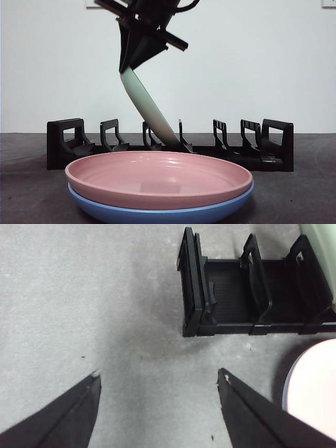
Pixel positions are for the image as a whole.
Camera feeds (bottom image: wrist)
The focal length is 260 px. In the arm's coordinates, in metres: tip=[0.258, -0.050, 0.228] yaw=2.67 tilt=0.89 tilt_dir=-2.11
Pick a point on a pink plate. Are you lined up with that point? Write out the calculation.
Pink plate: pixel (318, 390)
Where the gripper would land if lowered vertically: (149, 432)
Gap right in the picture: about 0.212 m
Gap up in the picture: about 0.047 m
Picture right, in the arm's axes = (cos(yaw), sin(yaw)) = (cos(2.67), sin(2.67)) = (-0.891, 0.454)
Picture up, in the arm's axes = (-sin(yaw), cos(yaw)) = (-0.454, -0.891)
Move = gap right * picture right + gap up * picture up = 0.212 * (-0.891, 0.454) + 0.047 * (-0.454, -0.891) = (-0.210, 0.054) m
Goal = tip + move = (0.258, -0.050) + (-0.210, 0.054) = (0.048, 0.004) m
Length of the move = sqrt((-0.210)^2 + 0.054^2) = 0.217 m
Lined up (within 0.02 m)? 0.217 >= 0.02, so no
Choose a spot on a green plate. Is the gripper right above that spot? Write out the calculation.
Green plate: pixel (321, 227)
Where the gripper would land if lowered vertically: (149, 432)
Gap right in the picture: about 0.169 m
Gap up in the picture: about 0.175 m
Picture right, in the arm's axes = (cos(yaw), sin(yaw)) = (cos(2.67), sin(2.67)) = (-0.891, 0.454)
Picture up, in the arm's axes = (-sin(yaw), cos(yaw)) = (-0.454, -0.891)
Move = gap right * picture right + gap up * picture up = 0.169 * (-0.891, 0.454) + 0.175 * (-0.454, -0.891) = (-0.230, -0.079) m
Goal = tip + move = (0.258, -0.050) + (-0.230, -0.079) = (0.028, -0.129) m
Length of the move = sqrt((-0.230)^2 + (-0.079)^2) = 0.243 m
Lined up (within 0.02 m)? 0.243 >= 0.02, so no
